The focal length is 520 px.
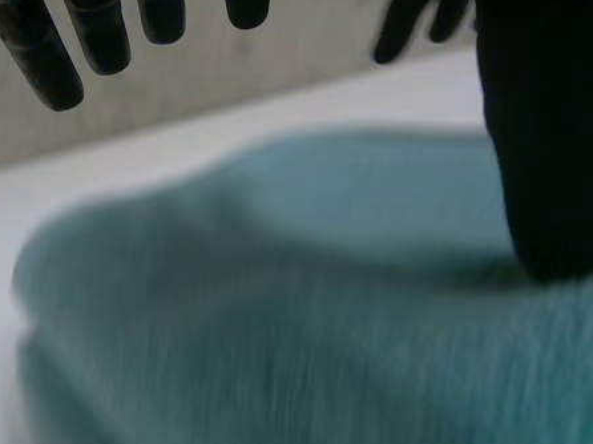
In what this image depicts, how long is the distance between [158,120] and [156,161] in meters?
0.100

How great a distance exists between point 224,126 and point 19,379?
39.6 centimetres

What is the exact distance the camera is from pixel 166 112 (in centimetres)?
64.3

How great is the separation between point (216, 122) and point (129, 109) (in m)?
0.106

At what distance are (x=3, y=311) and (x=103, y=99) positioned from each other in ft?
1.022

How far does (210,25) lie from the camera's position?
641 mm

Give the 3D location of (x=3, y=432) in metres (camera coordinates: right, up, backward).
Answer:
(-0.167, -0.120, -0.285)

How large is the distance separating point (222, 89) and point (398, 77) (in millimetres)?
264

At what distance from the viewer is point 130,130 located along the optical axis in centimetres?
62.4

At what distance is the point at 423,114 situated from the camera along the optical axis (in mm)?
643

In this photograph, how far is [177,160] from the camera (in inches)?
22.19

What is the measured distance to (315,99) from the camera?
27.89 inches

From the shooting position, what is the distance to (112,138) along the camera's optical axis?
61.4cm

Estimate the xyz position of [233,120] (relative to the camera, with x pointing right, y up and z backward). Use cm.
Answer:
(-8.0, 12.8, -65.5)

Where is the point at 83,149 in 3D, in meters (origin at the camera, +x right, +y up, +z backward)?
(-0.250, 0.085, -0.596)

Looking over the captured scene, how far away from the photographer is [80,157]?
580 mm

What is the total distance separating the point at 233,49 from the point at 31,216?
334mm

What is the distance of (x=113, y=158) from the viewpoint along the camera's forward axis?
1.881 ft
